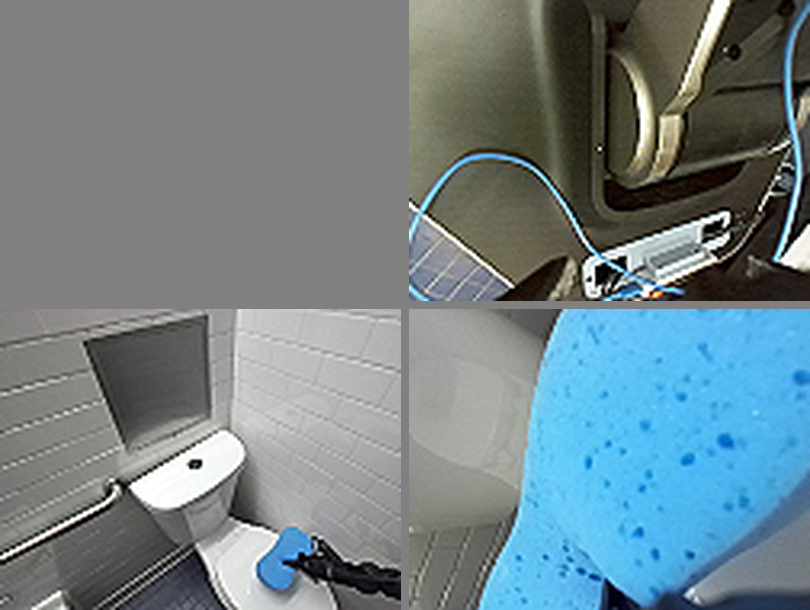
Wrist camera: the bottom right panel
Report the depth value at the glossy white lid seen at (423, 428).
352 millimetres.
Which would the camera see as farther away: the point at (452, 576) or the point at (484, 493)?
The point at (452, 576).
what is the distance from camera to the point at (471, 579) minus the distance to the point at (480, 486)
315 millimetres.
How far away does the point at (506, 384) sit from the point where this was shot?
399 millimetres.
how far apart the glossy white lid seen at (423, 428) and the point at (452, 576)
515 millimetres.
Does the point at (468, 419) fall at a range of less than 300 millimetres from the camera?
No.
